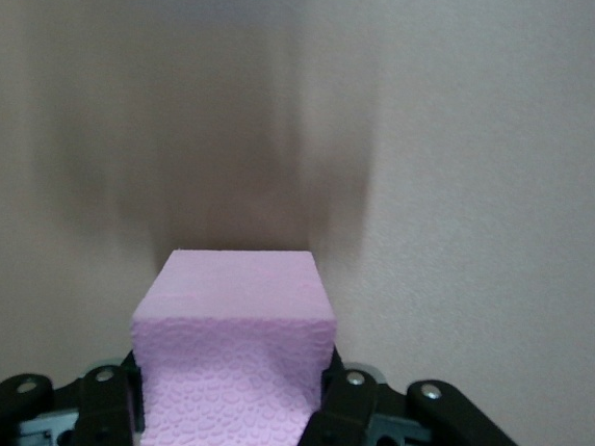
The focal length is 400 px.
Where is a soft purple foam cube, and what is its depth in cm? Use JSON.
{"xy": [235, 326], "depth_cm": 11.6}
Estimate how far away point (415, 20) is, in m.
0.149
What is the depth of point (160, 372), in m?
0.119
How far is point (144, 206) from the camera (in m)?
0.180
